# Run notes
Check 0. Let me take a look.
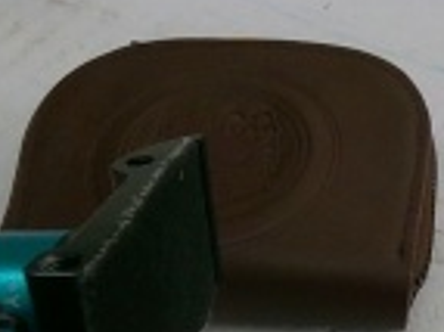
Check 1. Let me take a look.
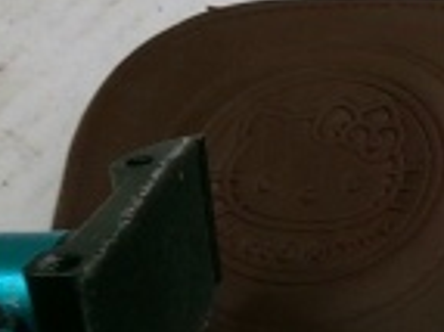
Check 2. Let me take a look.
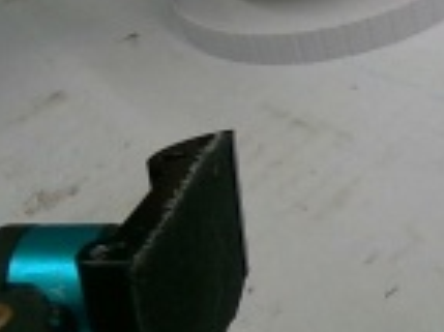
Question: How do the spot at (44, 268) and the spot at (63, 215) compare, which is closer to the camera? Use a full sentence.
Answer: Of the spot at (63, 215) and the spot at (44, 268), the one nearer the lens is the spot at (44, 268).

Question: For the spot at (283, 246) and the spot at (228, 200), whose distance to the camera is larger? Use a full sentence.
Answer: Of the spot at (283, 246) and the spot at (228, 200), the camera is farther from the spot at (283, 246).

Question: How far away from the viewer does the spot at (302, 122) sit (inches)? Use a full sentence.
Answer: The spot at (302, 122) is at a depth of 10.3 in.

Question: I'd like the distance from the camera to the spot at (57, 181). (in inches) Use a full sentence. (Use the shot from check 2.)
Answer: Measured from the camera, the spot at (57, 181) is 11.3 in away.

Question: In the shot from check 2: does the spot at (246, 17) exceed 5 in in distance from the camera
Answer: yes

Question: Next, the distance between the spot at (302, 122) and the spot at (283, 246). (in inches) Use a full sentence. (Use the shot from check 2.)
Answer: Taking depth into account, the spot at (302, 122) and the spot at (283, 246) are 2.5 in apart.

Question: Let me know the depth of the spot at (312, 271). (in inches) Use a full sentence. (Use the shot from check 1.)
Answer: In camera coordinates, the spot at (312, 271) has a depth of 4.5 in.

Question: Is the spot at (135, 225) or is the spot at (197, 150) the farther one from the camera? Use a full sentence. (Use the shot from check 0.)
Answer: For the spot at (135, 225) versus the spot at (197, 150), the deeper object is the spot at (197, 150).

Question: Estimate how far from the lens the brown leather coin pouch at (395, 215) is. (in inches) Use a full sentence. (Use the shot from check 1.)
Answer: The brown leather coin pouch at (395, 215) lies at roughly 4.5 in from the camera.

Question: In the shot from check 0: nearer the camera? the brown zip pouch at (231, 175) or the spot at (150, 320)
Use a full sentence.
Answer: Checking the brown zip pouch at (231, 175) against the spot at (150, 320), the one with less depth is the spot at (150, 320).

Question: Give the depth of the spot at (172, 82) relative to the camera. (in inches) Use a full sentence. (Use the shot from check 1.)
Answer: The z-distance from the camera to the spot at (172, 82) is 5.7 in.

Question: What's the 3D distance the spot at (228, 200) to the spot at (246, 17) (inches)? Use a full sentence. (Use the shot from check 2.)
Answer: The actual distance between the spot at (228, 200) and the spot at (246, 17) is close to 8.1 in.

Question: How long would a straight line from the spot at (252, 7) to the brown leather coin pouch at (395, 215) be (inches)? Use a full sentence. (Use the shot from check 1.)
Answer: Measured in 3D, the distance from the spot at (252, 7) to the brown leather coin pouch at (395, 215) is 2.5 in.

